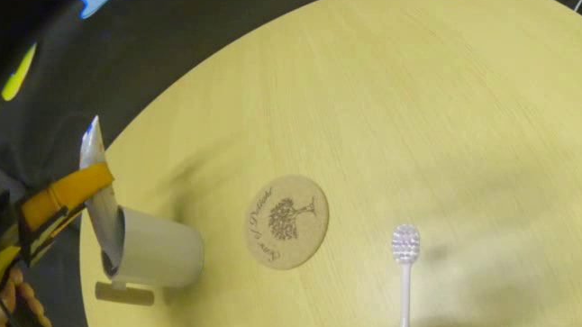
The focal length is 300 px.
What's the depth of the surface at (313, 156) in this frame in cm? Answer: 29.5
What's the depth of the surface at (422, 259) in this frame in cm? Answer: 19.0
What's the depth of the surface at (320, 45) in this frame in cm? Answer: 40.4
